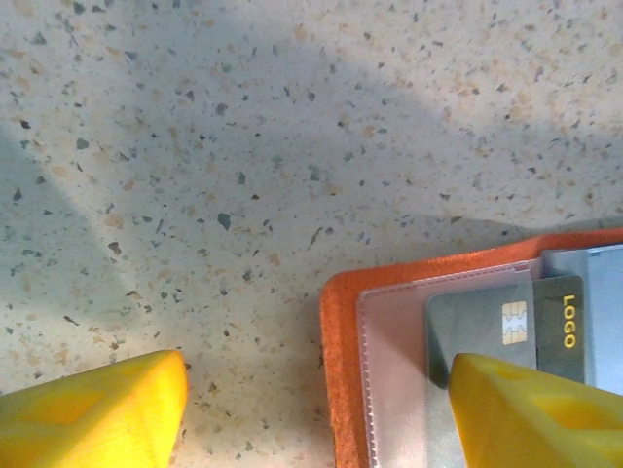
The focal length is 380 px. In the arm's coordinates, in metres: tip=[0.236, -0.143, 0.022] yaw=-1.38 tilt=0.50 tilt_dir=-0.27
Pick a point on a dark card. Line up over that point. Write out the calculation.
Dark card: at (559, 296)
Going straight down, the gripper lands at: (306, 355)
Error right in the picture ≈ 0.069 m
Error up in the picture ≈ 0.016 m
Picture right, in the arm's axes = (cos(yaw), sin(yaw)) = (cos(-1.38), sin(-1.38)) = (0.190, -0.982)
Picture up, in the arm's axes = (-sin(yaw), cos(yaw)) = (0.982, 0.190)
Move = error right · picture right + error up · picture up = 0.069 · (0.190, -0.982) + 0.016 · (0.982, 0.190) = (0.029, -0.065) m
New position = tip + move = (0.236, -0.143) + (0.029, -0.065) = (0.265, -0.208) m
Length of the move = √(0.029² + (-0.065)²) = 0.071 m
Already lined up (within 0.02 m)? 0.071 ≥ 0.02, so no
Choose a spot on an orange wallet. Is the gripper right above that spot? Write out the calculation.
Orange wallet: at (343, 290)
Going straight down, the gripper lands at: (306, 355)
Error right in the picture ≈ 0.007 m
Error up in the picture ≈ 0.020 m
Picture right, in the arm's axes = (cos(yaw), sin(yaw)) = (cos(-1.38), sin(-1.38)) = (0.190, -0.982)
Picture up, in the arm's axes = (-sin(yaw), cos(yaw)) = (0.982, 0.190)
Move = error right · picture right + error up · picture up = 0.007 · (0.190, -0.982) + 0.020 · (0.982, 0.190) = (0.021, -0.003) m
New position = tip + move = (0.236, -0.143) + (0.021, -0.003) = (0.257, -0.146) m
Length of the move = √(0.021² + (-0.003)²) = 0.021 m
Lined up (within 0.02 m)? 0.021 ≥ 0.02, so no
